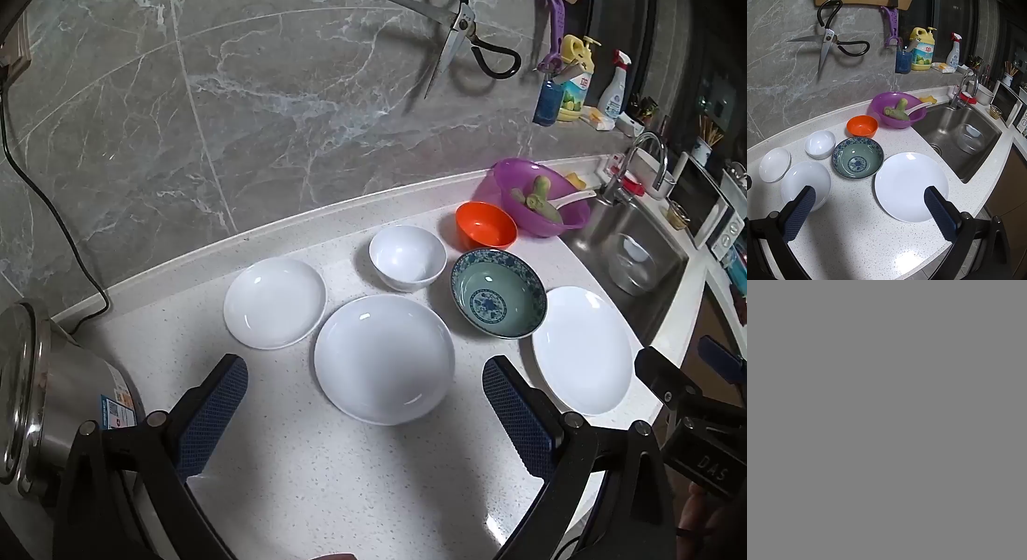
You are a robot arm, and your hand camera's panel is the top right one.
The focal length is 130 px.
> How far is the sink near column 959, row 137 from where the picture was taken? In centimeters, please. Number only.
77.6
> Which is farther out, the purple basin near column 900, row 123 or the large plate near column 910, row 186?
purple basin
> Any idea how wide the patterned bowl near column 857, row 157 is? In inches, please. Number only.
6.0
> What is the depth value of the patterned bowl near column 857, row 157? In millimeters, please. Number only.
428
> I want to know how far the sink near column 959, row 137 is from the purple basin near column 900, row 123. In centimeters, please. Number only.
60.6
